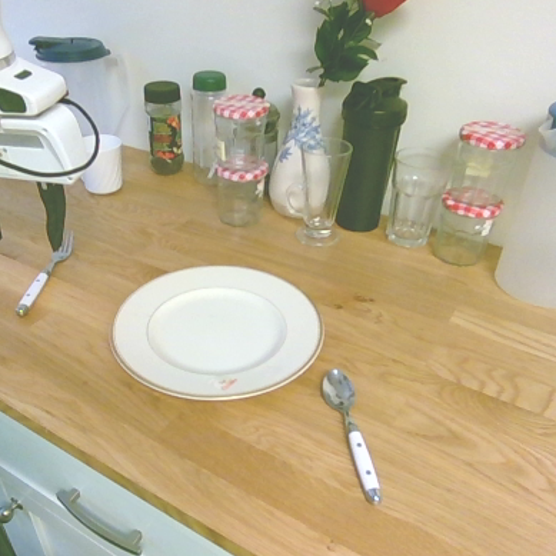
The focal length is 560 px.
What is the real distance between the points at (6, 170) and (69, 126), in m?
0.09
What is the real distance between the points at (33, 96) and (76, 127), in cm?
6.0
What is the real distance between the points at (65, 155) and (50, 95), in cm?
5.7
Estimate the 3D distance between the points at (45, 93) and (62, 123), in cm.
3.2
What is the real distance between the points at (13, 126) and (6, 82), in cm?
4.4
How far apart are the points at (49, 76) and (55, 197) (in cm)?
12.7
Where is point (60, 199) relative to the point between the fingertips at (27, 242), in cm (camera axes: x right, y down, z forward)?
5.5, -4.2, -4.9
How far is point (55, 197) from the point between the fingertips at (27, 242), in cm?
9.2
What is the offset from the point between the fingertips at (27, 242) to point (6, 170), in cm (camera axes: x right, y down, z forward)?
0.5, -6.6, -8.3
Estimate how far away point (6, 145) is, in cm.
59.4
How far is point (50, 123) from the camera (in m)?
0.56
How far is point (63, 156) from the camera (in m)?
0.58
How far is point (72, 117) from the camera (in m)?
0.58
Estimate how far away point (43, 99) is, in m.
0.55
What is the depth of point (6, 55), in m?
0.56
